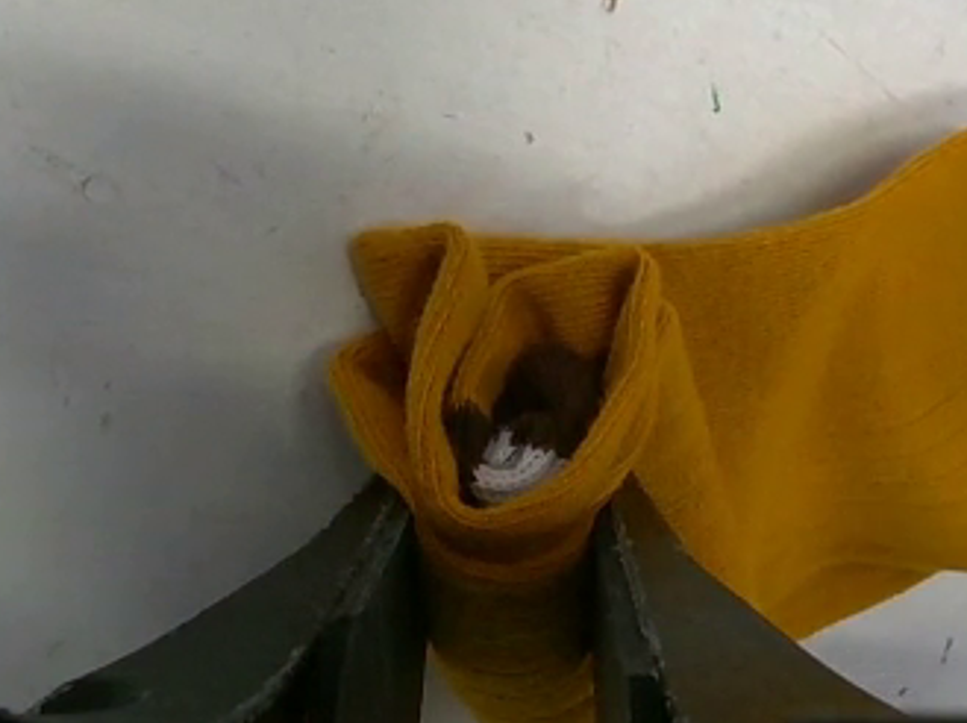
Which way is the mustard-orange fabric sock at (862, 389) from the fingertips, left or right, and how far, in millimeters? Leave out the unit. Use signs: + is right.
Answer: 56
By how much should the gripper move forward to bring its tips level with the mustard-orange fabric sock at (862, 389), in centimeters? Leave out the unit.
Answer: 3.8
